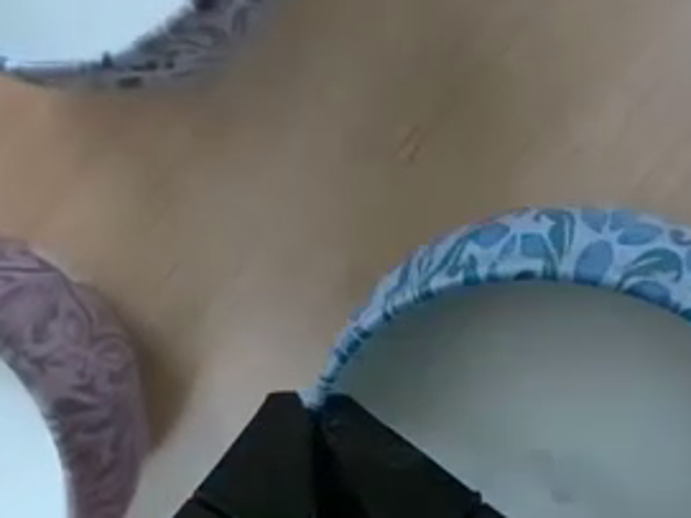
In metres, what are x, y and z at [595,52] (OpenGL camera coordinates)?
(0.032, 0.027, -0.116)

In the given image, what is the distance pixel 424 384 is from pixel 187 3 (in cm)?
5.9

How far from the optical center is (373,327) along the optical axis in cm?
10.7

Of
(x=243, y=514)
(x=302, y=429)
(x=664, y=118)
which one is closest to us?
(x=243, y=514)

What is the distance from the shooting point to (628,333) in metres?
0.111

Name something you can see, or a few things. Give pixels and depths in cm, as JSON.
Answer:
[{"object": "blue candle tin", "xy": [608, 412], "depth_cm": 11.5}]

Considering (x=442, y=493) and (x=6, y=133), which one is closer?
(x=442, y=493)

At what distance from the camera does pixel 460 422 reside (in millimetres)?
117

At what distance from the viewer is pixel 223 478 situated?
0.254 ft

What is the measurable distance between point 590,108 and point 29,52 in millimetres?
73

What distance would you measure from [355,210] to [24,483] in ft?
0.204

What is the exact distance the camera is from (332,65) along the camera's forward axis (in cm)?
12.0

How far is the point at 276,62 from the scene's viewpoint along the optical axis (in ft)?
0.395

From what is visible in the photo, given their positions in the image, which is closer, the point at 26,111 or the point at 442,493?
the point at 442,493

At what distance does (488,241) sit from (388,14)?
0.117 feet

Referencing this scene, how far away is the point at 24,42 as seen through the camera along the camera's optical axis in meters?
0.094

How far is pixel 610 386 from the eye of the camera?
114 millimetres

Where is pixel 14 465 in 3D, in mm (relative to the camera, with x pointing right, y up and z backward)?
(-47, -30, -111)
